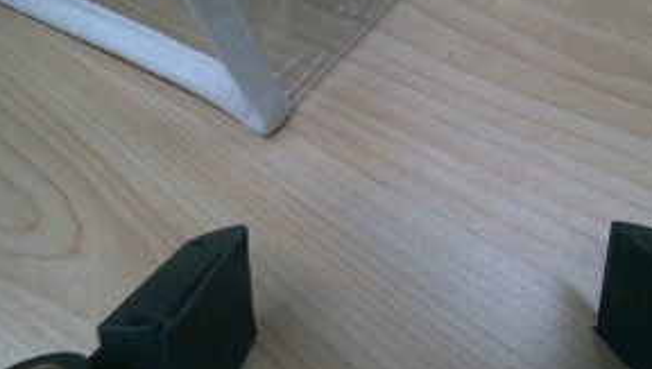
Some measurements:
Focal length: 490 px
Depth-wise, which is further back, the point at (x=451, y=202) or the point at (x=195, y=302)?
the point at (x=451, y=202)

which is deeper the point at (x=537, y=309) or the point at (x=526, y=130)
the point at (x=526, y=130)

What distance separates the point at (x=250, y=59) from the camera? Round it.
~0.12 meters

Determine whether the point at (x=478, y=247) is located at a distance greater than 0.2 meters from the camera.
no

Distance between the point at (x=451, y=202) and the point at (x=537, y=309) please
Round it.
~0.03 meters

